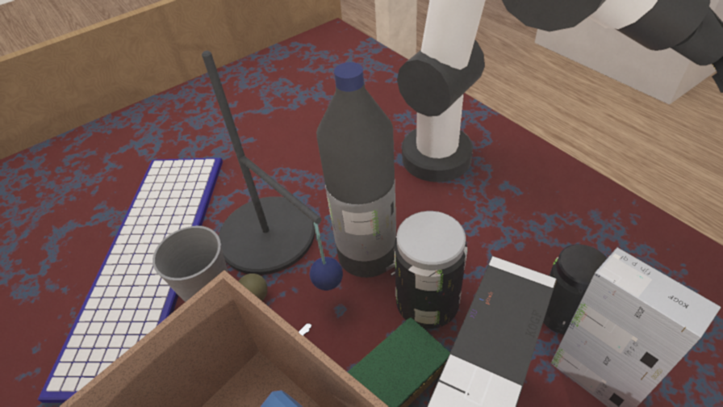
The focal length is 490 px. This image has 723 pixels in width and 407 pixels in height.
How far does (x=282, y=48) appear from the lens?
1.151m

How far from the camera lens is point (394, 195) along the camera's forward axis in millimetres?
620

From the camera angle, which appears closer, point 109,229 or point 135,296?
point 135,296

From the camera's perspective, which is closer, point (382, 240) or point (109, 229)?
point (382, 240)

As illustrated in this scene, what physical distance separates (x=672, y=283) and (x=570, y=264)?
0.121m

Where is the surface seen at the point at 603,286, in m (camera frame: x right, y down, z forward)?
(0.226, 0.077, 0.454)

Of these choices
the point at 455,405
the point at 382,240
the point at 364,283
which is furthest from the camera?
the point at 364,283

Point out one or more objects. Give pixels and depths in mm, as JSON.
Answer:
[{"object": "jar", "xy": [429, 268], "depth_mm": 538}, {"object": "cup", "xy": [189, 259], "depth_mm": 673}, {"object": "bottle", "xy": [359, 174], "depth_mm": 548}, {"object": "ball", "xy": [326, 274], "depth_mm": 605}]

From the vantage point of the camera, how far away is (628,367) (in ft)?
1.611

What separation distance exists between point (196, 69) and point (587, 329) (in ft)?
3.072

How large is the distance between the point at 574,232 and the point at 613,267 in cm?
28.5

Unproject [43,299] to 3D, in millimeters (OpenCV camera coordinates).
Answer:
(-465, 140, 713)

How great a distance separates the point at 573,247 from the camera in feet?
1.859

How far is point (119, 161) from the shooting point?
91.2cm

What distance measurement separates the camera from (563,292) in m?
0.559

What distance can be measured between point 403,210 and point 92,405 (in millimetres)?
489

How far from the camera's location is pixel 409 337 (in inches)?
23.58

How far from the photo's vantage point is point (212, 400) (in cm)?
59.1
